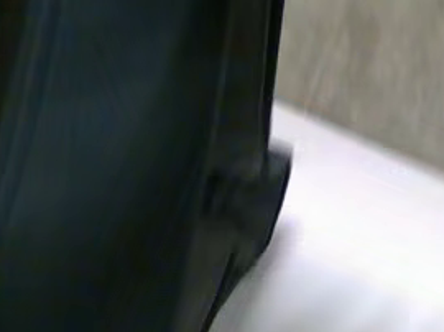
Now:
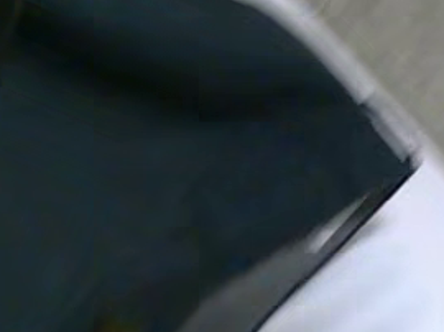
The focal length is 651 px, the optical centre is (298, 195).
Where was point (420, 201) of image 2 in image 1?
out of view
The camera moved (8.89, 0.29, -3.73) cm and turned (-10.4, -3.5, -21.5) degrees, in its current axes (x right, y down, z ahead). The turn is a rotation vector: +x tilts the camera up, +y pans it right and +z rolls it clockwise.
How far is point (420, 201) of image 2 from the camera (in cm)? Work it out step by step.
Match in image 1: out of view, so can't triangulate
Estimated depth ≈ 57.3 cm
